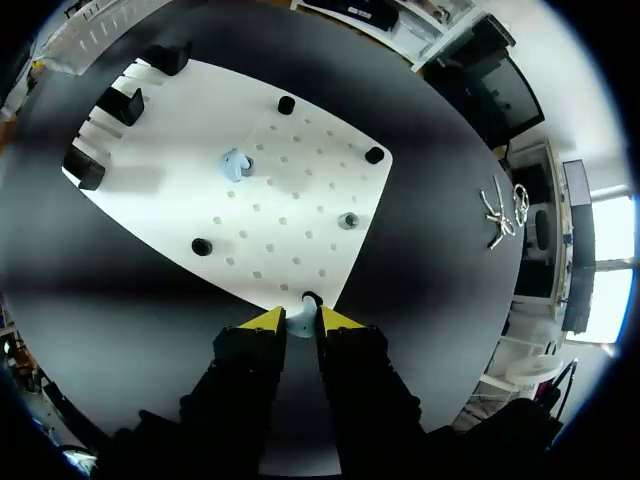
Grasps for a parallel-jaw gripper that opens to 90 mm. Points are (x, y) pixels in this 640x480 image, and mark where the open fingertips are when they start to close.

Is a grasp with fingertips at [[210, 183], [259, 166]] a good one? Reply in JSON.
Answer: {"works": false, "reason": "blocked"}

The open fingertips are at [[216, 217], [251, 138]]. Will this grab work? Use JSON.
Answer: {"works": false, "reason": "blocked"}

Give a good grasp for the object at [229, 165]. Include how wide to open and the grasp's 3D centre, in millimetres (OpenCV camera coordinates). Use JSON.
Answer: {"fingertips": [[216, 159], [253, 190]], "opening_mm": 34, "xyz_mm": [-48, -38, 128]}

